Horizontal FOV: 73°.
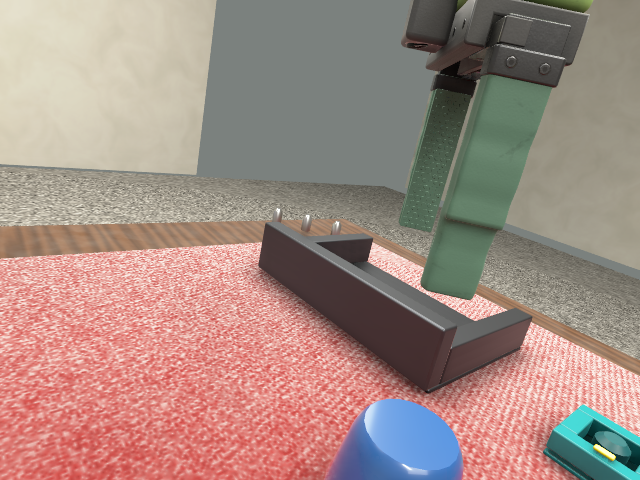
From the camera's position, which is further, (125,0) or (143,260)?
(125,0)

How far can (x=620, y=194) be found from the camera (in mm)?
5457

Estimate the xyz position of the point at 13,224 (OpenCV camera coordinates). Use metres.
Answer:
(-2.018, -0.102, 2.825)

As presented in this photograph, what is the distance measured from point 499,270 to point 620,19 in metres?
3.89

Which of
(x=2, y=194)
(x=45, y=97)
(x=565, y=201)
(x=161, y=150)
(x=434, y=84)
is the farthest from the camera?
(x=565, y=201)

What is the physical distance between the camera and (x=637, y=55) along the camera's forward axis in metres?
5.26

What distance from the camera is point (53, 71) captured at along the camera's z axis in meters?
4.09

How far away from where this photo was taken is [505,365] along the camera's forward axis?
59.4cm

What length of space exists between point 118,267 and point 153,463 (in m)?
0.37

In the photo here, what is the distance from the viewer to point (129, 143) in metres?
4.75

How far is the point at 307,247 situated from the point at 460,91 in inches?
14.85

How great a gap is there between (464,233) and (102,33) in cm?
503.4

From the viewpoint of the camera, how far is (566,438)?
16.48 inches

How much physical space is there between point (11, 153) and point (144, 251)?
4.40 metres

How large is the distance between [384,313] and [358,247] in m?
0.33

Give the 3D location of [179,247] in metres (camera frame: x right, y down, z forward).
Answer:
(-0.256, 0.014, 0.781)

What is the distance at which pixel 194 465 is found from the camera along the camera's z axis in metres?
0.34

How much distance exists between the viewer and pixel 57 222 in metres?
3.01

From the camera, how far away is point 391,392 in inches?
19.01

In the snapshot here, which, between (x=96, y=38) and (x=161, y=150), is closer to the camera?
(x=96, y=38)

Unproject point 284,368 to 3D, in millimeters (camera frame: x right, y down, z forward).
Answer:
(-40, 145, 485)

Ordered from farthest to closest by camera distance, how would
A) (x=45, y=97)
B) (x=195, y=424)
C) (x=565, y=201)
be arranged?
(x=565, y=201) → (x=45, y=97) → (x=195, y=424)

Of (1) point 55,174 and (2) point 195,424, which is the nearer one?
(2) point 195,424
